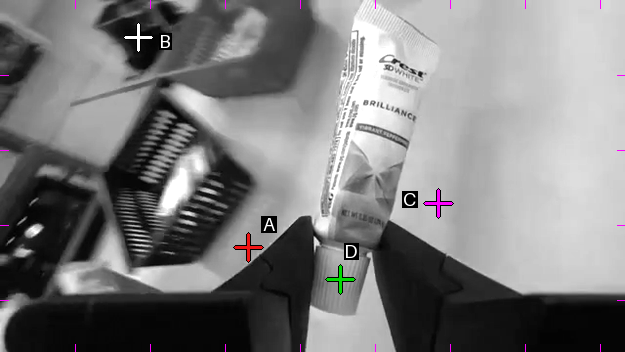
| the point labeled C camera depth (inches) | 6.9 |
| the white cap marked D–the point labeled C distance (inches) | 4.2 |
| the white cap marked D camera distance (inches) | 3.6 |
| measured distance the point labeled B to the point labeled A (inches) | 147.1 |
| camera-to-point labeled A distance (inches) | 9.4 |
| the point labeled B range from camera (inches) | 125.5 |
